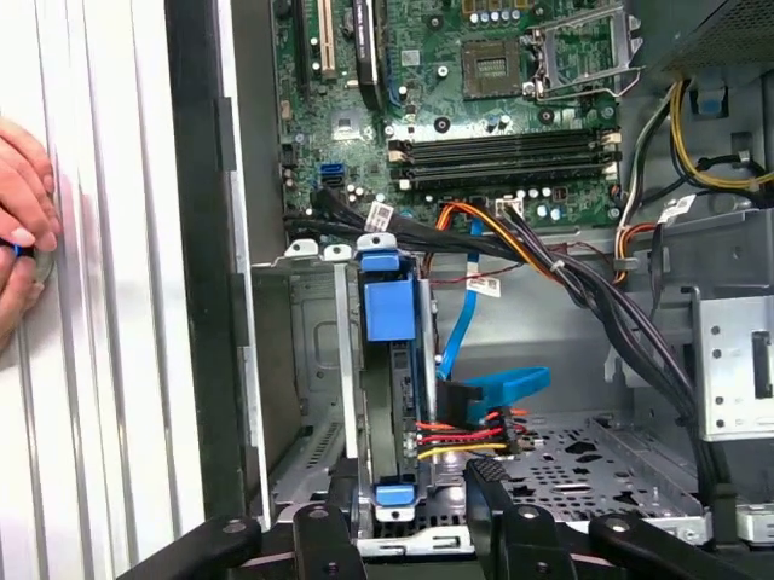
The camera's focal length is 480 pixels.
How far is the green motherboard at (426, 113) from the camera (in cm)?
34.8
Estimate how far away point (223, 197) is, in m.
0.205
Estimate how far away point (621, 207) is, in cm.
34.0
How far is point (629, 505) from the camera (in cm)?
23.7
